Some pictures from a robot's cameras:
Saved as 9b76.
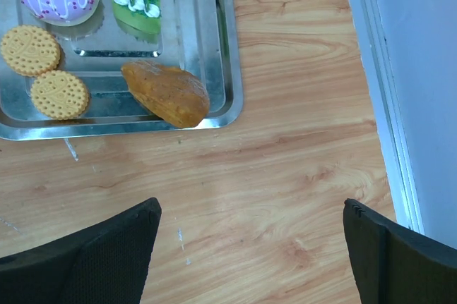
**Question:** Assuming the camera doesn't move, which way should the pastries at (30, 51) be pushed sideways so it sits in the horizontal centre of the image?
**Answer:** right

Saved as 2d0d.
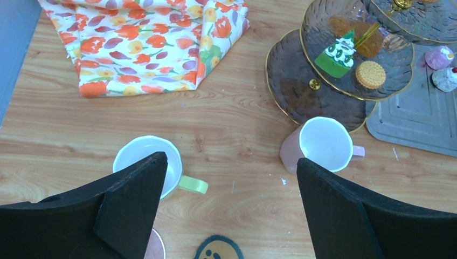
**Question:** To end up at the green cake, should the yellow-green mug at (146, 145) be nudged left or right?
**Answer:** right

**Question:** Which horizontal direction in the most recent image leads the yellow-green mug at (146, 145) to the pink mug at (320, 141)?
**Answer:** right

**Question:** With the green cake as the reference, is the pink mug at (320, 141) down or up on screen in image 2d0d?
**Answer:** down

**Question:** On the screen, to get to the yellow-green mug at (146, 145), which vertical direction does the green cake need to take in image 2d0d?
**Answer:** down

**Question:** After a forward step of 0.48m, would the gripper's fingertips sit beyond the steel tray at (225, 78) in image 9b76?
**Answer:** yes

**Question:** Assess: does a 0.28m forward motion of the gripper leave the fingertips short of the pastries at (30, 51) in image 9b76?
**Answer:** no

